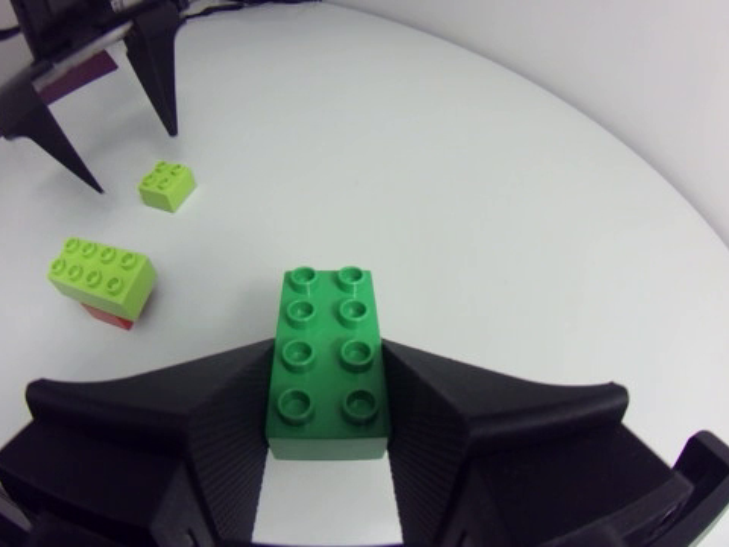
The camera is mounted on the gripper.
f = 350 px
### Determine whether the spot at pixel column 454, row 240 is positioned farther from the camera than the spot at pixel column 612, row 126. Reply YES or NO.
NO

### Which of the spot at pixel column 365, row 22 and the spot at pixel column 37, row 252 is at the greater distance from the camera?
The spot at pixel column 365, row 22

### The spot at pixel column 545, row 240 is how far from the spot at pixel column 37, row 252?
15.9 in

### Farther one, the spot at pixel column 582, row 278 or the spot at pixel column 593, row 225?
The spot at pixel column 593, row 225

### Is the spot at pixel column 545, row 240 less than 4 in away from where the picture was taken? Reply YES or NO.
NO

